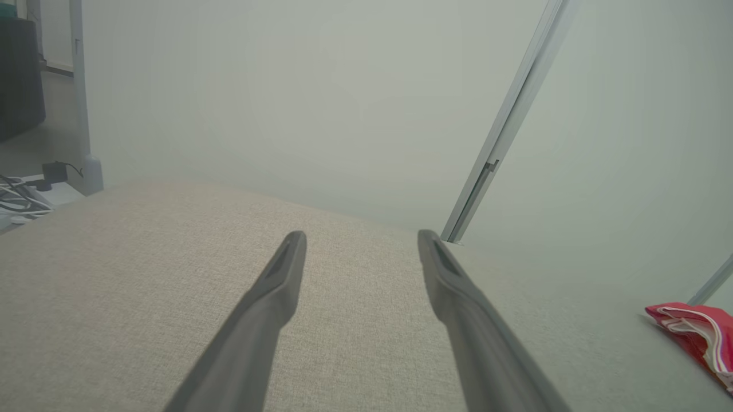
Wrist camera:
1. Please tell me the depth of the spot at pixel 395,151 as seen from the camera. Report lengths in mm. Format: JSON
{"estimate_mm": 724}
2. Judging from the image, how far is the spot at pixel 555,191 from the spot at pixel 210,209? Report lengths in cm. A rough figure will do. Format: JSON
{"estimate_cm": 85}
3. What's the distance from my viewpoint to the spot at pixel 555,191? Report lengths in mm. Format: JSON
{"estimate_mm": 792}
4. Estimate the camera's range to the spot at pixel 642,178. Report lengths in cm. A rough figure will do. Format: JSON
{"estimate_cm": 76}
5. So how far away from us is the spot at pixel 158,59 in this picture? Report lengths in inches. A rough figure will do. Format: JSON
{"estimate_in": 24}
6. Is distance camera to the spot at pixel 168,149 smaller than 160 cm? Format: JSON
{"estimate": true}
